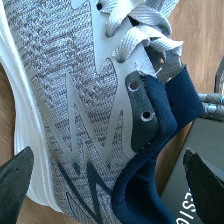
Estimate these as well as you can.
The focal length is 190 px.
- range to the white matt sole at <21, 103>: 5.2 in.
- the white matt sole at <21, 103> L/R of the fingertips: Left.
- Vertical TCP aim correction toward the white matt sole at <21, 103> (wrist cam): Up.
